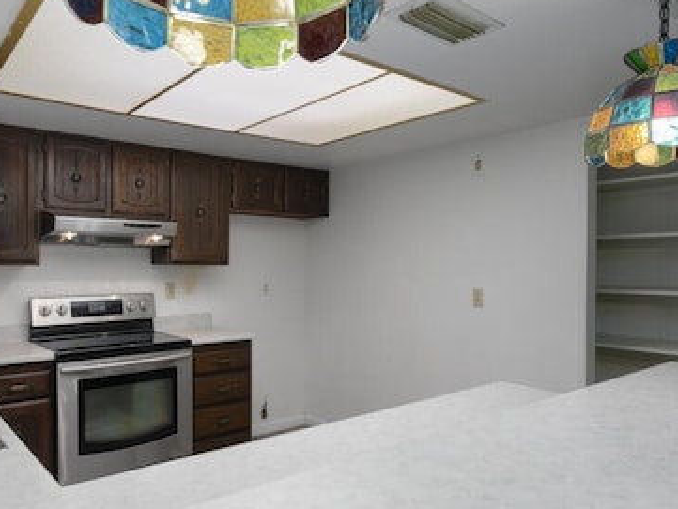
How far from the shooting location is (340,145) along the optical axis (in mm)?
3464

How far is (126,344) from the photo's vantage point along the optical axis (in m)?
3.00

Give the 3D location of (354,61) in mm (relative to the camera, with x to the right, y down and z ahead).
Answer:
(49, -721, 2024)

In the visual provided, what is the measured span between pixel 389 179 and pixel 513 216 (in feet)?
3.35

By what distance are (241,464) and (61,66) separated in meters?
1.66

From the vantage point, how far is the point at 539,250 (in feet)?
10.1

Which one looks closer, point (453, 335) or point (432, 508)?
point (432, 508)

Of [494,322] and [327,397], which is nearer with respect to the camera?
[494,322]

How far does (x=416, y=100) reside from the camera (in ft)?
8.47

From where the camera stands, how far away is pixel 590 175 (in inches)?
115

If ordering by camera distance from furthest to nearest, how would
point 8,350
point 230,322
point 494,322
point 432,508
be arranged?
point 230,322 → point 494,322 → point 8,350 → point 432,508

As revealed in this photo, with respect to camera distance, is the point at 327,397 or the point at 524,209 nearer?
the point at 524,209

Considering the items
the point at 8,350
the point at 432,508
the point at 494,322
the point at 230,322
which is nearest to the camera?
the point at 432,508

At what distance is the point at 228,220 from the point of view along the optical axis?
12.2 feet

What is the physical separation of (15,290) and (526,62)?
3.00 metres

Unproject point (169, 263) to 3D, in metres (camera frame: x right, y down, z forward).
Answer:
(-1.17, 0.07, 3.61)

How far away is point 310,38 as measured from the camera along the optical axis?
2.41 feet

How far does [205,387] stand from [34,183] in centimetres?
157

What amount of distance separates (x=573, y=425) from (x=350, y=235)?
10.0 ft

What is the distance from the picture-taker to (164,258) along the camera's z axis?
355 cm

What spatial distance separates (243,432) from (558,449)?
9.16 feet

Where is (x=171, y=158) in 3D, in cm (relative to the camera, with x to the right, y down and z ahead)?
(-110, -62, 343)

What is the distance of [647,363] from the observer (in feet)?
10.6
